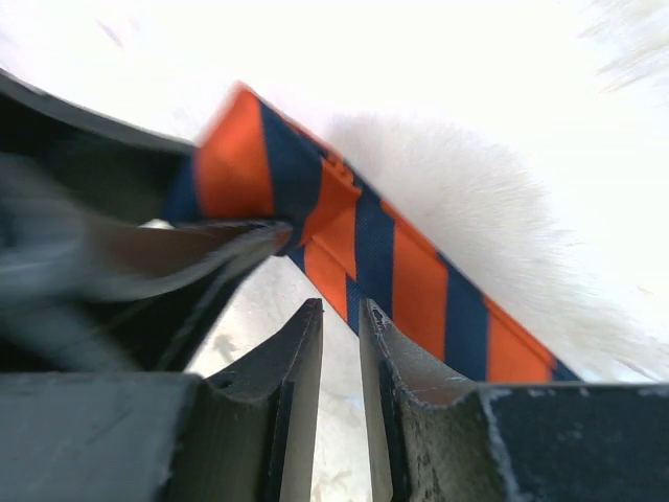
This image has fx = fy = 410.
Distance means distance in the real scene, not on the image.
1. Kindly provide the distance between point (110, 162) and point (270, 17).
approx. 13.2 cm
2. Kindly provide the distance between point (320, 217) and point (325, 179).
approx. 2.8 cm
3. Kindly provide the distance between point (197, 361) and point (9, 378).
approx. 23.9 cm
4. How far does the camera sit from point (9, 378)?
approx. 3.4 cm
